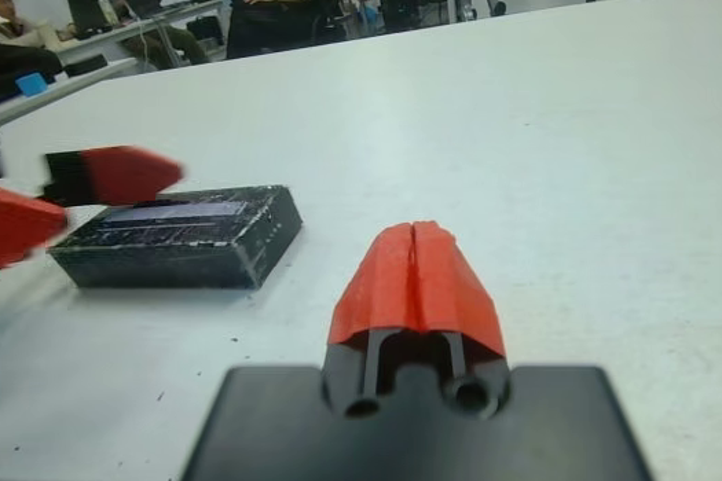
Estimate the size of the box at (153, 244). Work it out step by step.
Actual span ≈ 12.1 cm
Edge pixels: (50, 252), (297, 234)
Apparent span = √((297 - 50)² + (252 - 234)²) = 248 px
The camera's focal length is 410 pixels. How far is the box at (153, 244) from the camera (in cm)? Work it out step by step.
Distance = focal length · actual span / apparent span = 410 · 12.1 / 248 = 20.0 cm
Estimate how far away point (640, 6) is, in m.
0.540
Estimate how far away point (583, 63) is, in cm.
37.7
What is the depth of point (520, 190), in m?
0.219
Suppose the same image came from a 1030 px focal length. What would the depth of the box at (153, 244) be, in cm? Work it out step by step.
Distance = focal length · actual span / apparent span = 1030 · 12.1 / 248 = 50.3 cm
